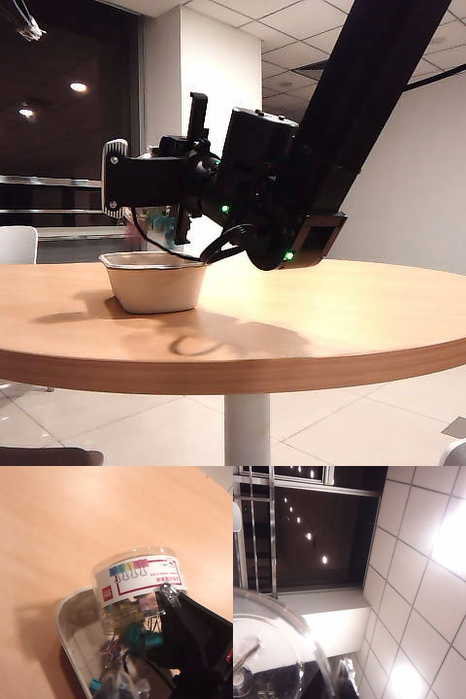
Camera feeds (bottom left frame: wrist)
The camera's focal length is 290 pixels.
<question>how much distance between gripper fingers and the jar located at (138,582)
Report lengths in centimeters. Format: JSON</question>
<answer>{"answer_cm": 18.4}</answer>
